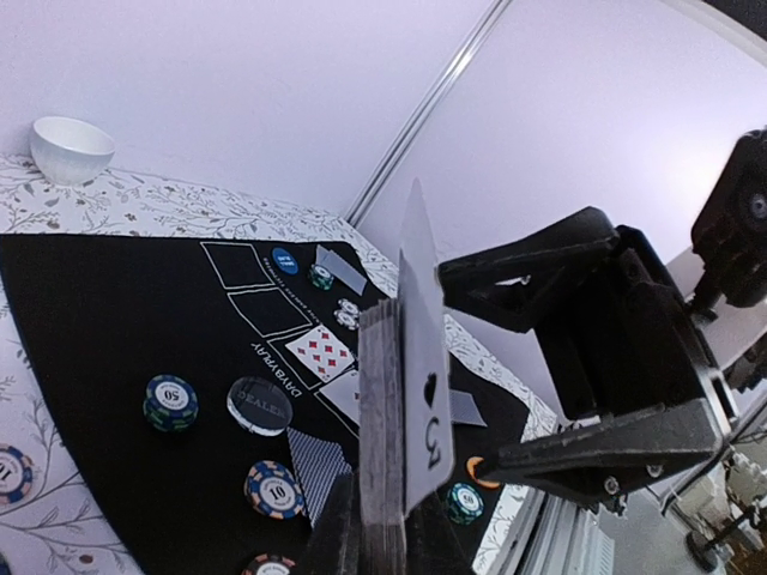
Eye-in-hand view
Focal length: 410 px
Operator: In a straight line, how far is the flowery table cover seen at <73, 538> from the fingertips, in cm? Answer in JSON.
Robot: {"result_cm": 20.4}
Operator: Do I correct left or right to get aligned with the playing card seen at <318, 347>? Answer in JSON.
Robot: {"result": "left"}
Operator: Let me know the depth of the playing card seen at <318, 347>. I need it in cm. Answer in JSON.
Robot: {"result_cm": 46.9}
